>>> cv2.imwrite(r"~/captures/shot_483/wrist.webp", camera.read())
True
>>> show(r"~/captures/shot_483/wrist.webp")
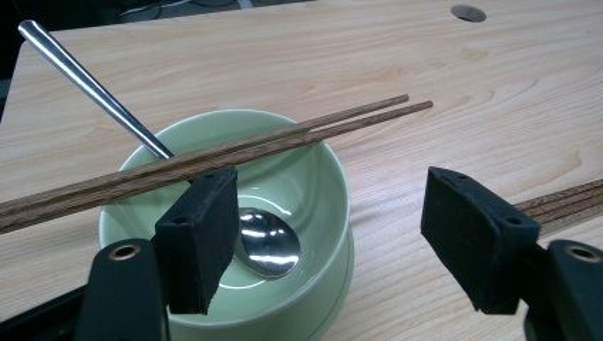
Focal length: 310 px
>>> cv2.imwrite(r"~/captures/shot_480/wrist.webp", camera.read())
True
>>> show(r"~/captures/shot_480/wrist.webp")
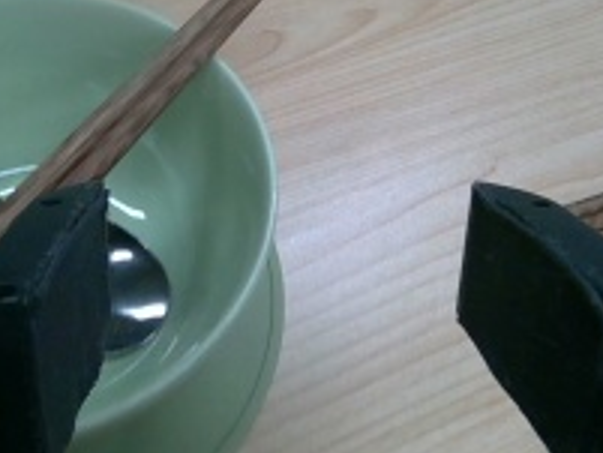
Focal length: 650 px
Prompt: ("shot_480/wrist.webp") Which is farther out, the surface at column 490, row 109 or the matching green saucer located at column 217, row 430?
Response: surface at column 490, row 109

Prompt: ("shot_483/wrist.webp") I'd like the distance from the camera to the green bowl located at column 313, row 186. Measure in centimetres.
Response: 19.4

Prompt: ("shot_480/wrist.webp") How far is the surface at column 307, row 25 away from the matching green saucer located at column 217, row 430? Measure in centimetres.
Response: 18.1

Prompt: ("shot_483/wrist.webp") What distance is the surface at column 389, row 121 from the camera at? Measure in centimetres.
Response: 29.2

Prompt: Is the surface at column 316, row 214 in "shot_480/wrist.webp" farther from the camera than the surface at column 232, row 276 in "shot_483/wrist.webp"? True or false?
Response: True.

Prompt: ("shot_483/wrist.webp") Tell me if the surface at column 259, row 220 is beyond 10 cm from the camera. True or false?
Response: True.

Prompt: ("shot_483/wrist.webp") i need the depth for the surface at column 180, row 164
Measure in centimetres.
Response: 15.6

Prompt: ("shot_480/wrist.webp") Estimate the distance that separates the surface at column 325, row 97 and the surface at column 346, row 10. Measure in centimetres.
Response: 5.7

